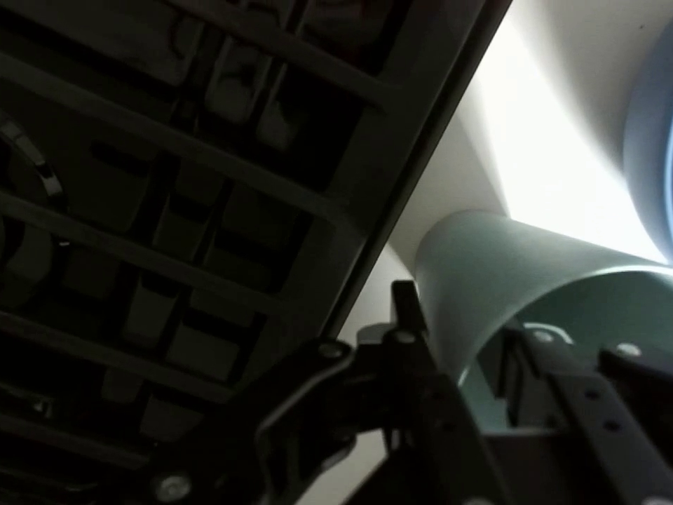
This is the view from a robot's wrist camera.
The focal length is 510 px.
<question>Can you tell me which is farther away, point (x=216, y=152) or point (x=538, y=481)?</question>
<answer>point (x=216, y=152)</answer>
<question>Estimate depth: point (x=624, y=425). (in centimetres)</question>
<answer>8.7</answer>
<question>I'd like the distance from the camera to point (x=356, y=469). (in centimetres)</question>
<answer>30.3</answer>
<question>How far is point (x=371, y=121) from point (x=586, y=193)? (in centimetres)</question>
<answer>12.2</answer>
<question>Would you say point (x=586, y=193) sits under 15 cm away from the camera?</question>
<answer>No</answer>
